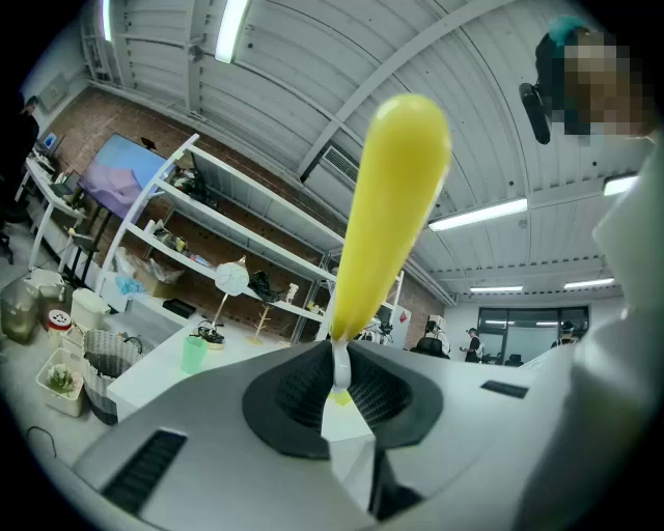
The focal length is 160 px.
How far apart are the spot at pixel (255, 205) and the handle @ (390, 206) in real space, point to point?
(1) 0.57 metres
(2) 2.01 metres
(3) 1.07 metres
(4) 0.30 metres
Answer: (2)
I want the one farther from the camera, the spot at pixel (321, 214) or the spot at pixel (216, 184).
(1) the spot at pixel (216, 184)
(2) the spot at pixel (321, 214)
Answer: (2)
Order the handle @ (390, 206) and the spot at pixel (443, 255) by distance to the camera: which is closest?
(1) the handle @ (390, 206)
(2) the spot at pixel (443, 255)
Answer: (1)
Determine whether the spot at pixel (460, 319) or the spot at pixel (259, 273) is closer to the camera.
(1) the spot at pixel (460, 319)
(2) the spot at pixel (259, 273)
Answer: (2)
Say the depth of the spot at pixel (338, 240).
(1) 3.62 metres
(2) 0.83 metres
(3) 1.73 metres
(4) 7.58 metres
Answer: (3)
